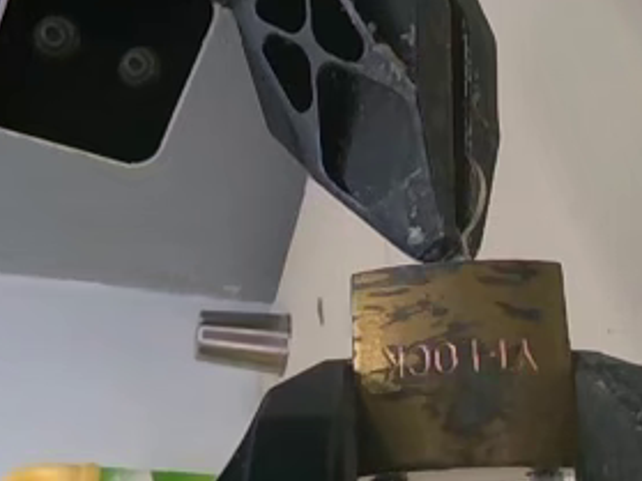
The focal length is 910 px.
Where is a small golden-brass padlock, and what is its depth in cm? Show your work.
Pixel: (463, 357)
Opposite edges: (459, 263), (468, 479)
Size in the image = √((468 − 459)² + (479 − 263)²) = 216 px
Actual size ≈ 2.3 cm
Depth = focal length × actual size / size in the image = 910 × 2.3 / 216 = 9.7 cm
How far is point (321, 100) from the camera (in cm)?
10.9
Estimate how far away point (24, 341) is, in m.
0.81
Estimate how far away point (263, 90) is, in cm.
11.8
